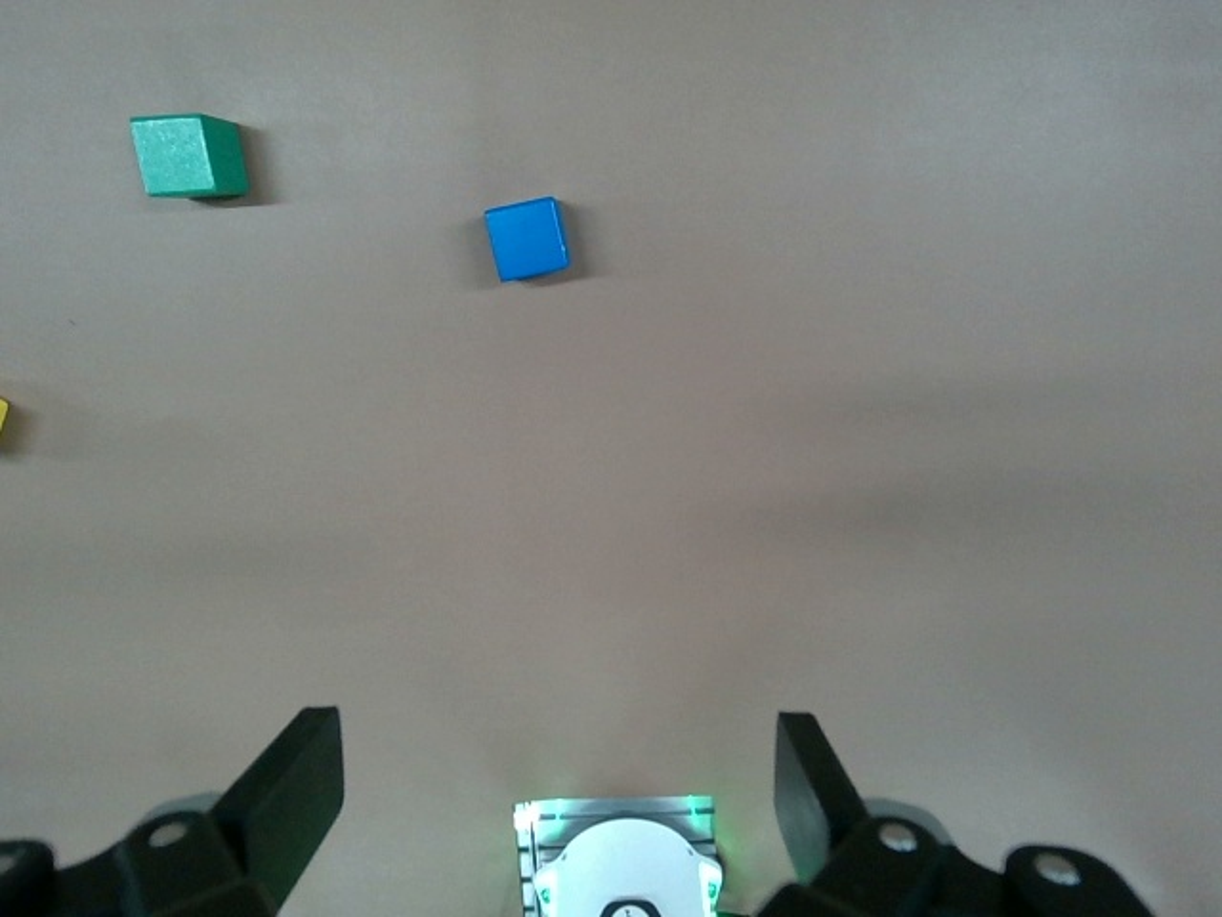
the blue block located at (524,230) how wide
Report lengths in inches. 2.1 in.
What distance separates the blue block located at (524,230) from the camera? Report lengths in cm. 51.5 cm.
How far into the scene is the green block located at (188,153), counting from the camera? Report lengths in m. 0.490 m.
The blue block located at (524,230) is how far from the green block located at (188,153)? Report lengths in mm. 229 mm.
